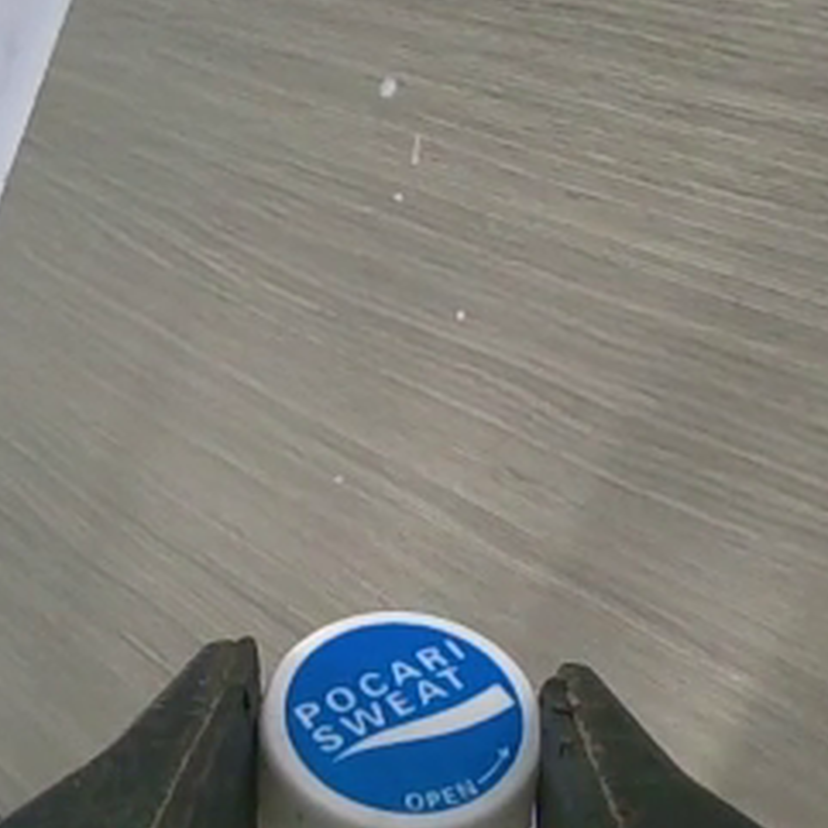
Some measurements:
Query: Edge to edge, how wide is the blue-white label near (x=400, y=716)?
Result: 2.4 cm
